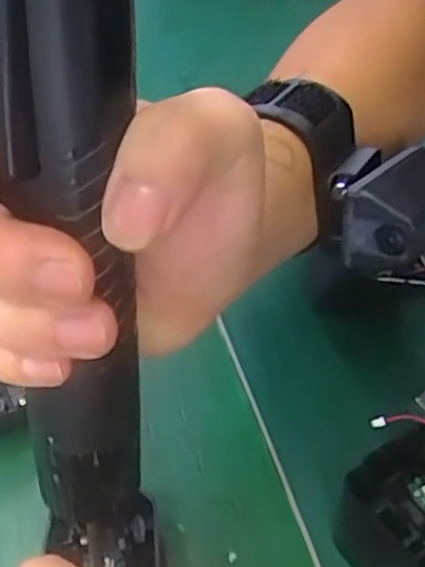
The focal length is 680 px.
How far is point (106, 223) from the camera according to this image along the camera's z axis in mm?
159

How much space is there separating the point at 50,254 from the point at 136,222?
22 millimetres

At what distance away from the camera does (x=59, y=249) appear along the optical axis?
0.159 meters

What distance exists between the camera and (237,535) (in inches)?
11.59

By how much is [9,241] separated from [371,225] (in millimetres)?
140

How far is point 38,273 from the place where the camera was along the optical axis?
0.159m

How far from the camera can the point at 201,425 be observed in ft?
1.060

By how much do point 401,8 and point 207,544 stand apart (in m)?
0.256

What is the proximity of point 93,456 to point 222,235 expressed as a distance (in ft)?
0.251

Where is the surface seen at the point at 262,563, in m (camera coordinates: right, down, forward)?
(0.020, 0.114, 0.290)

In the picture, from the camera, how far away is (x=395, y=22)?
318 mm

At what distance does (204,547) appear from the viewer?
0.290 meters

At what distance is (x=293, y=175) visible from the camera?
0.255 metres

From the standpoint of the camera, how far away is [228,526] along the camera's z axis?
296 mm

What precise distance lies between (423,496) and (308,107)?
16.4 centimetres

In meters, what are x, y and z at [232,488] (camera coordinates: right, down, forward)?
(0.008, 0.089, 0.306)

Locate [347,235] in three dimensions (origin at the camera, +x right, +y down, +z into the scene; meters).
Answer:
(0.049, -0.018, 0.256)
